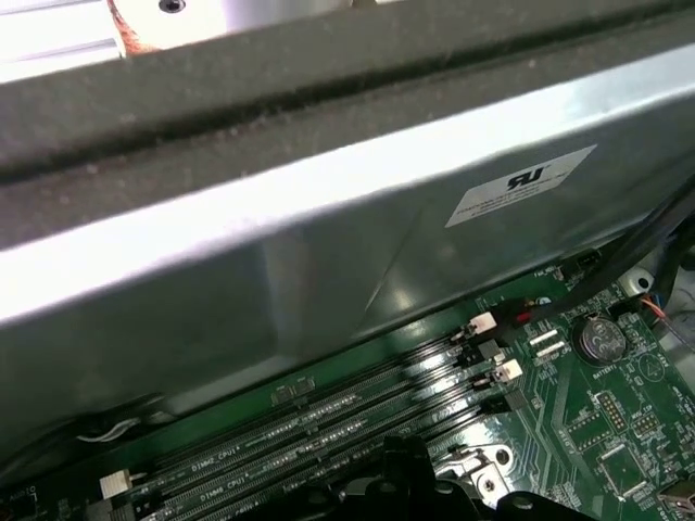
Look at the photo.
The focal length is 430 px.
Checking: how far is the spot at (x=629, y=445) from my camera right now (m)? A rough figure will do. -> Roughly 0.18 m
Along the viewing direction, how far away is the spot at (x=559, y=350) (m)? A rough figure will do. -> Roughly 0.19 m
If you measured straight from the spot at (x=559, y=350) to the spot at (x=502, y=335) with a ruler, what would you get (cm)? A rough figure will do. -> Roughly 4 cm
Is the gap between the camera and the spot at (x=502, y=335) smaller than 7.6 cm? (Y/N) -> N
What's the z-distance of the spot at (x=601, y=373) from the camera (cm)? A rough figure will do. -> Roughly 19 cm
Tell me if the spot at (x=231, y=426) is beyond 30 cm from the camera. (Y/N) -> N
